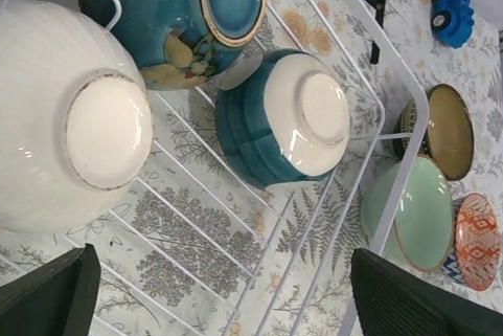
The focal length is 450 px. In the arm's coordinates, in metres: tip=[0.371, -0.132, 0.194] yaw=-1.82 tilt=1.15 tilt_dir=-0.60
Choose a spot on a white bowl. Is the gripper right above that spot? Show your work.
White bowl: pixel (28, 129)
Where the gripper would land: (51, 258)
Error right in the image ≈ -0.046 m
Error up in the image ≈ 0.051 m
Image right, in the arm's axes = (cos(yaw), sin(yaw)) = (cos(-1.82), sin(-1.82)) = (-0.247, -0.969)
Image up, in the arm's axes = (-sin(yaw), cos(yaw)) = (0.969, -0.247)
Move = error right × image right + error up × image up = -0.046 × (-0.247, -0.969) + 0.051 × (0.969, -0.247) = (0.061, 0.032) m
New position = tip + move = (0.371, -0.132) + (0.061, 0.032) = (0.432, -0.100) m
Length of the move = √(0.061² + 0.032²) = 0.069 m
Lined up (within 0.02 m)? 0.069 ≥ 0.02, so no
